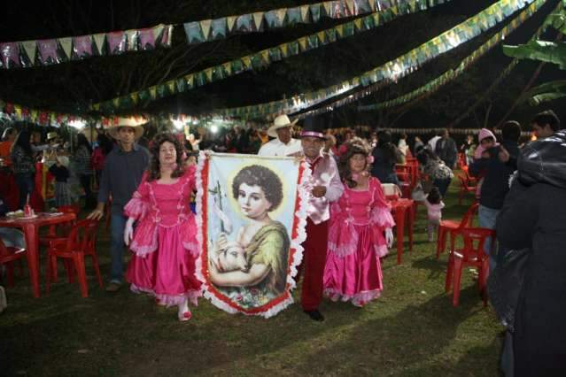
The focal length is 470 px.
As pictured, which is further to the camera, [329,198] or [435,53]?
[435,53]

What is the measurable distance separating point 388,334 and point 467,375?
2.85ft

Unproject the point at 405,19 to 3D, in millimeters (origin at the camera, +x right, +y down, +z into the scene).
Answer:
(6036, -8332, 23375)

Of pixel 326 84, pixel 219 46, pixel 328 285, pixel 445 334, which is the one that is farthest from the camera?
pixel 326 84

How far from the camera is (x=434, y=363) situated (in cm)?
391

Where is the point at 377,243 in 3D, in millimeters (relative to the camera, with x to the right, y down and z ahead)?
(1035, 604, 5168)

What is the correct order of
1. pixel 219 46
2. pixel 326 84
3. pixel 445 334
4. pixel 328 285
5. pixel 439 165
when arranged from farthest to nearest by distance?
pixel 326 84
pixel 219 46
pixel 439 165
pixel 328 285
pixel 445 334

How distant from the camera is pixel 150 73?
52.4 ft

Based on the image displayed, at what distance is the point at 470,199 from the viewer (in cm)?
1309

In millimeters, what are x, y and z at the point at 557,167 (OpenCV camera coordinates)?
(1284, -97, 2213)

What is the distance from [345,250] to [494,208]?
1687 mm

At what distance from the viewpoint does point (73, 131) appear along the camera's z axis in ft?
58.7

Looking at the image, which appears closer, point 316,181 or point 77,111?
point 316,181

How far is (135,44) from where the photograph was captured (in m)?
6.24

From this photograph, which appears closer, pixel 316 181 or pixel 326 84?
pixel 316 181

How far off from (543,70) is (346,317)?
34069mm

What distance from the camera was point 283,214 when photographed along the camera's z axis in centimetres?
443

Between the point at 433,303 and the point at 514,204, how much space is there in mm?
3071

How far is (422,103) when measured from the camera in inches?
1155

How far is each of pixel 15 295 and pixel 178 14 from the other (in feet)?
37.6

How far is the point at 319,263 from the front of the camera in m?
4.66

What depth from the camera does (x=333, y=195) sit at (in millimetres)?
4566

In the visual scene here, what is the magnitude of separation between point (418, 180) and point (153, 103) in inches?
462
